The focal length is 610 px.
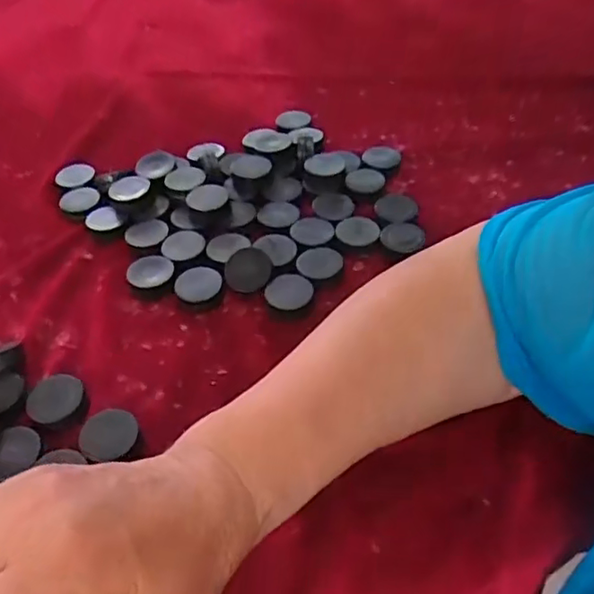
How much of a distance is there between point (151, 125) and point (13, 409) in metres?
0.439

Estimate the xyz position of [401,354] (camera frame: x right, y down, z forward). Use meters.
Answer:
(0.050, 0.028, 0.290)

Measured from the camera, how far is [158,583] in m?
0.197

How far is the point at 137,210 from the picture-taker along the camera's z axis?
475 mm

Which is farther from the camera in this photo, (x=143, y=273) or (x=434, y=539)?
(x=143, y=273)

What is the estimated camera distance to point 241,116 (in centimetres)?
65.7

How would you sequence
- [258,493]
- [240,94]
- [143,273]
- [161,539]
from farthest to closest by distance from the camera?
[240,94] > [143,273] > [258,493] > [161,539]

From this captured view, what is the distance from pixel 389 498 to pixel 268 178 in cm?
27.7

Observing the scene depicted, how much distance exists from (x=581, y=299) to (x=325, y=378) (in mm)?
122

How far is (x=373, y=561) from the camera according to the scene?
300mm

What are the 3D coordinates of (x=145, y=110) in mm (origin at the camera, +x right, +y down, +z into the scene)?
(-169, -208, 681)

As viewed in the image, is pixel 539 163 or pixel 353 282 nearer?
pixel 353 282

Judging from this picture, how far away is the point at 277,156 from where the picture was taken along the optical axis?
50.8cm

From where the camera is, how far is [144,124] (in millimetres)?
704

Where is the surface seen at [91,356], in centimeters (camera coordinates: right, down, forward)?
(-13.2, 3.8, 39.2)

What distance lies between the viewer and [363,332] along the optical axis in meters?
0.304

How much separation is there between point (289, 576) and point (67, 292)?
0.837ft

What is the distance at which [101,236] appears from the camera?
47.0 cm

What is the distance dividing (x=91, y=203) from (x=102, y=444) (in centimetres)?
23.4

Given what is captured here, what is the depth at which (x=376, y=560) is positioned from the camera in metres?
0.300

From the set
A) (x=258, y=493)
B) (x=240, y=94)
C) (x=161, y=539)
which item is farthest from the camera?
(x=240, y=94)

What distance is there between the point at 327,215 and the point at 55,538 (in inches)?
12.80

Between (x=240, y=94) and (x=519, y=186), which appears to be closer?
(x=519, y=186)
